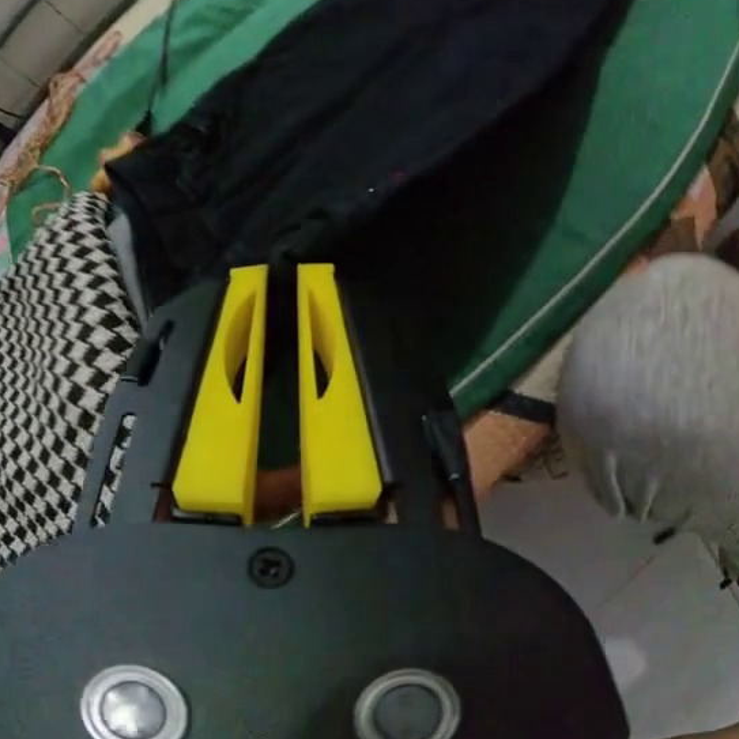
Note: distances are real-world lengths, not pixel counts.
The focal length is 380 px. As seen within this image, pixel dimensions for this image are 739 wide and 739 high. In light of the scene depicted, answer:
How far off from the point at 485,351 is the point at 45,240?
40.5cm

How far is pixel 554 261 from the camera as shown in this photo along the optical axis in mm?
265

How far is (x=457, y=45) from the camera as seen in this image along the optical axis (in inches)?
10.36

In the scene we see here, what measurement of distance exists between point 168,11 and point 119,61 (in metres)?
0.124

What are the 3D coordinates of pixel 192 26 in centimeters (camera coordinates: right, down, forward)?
(-24.0, -49.1, 36.1)

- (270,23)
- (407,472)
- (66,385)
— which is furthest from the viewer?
(270,23)

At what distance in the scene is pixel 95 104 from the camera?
1.294 feet

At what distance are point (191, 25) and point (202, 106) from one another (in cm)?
22.7

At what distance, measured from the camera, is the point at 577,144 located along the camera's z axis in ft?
0.841

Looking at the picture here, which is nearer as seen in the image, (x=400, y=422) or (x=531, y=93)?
(x=400, y=422)

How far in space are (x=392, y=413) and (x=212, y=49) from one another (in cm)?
55.6

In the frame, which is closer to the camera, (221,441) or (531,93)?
(221,441)

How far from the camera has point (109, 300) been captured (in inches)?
9.93

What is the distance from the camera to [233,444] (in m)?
0.072

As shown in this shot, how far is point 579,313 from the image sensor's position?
27.4 centimetres

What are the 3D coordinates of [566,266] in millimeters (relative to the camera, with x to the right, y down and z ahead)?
(149, -68, 263)

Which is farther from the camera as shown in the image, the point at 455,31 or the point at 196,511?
the point at 455,31

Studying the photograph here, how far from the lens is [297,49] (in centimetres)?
31.3

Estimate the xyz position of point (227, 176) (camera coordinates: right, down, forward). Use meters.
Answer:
(-0.132, -0.182, 0.315)

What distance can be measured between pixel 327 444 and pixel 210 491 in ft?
0.079

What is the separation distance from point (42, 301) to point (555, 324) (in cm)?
44.0

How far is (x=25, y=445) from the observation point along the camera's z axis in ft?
0.836

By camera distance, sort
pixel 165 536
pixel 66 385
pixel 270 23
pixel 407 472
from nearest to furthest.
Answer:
1. pixel 165 536
2. pixel 407 472
3. pixel 66 385
4. pixel 270 23
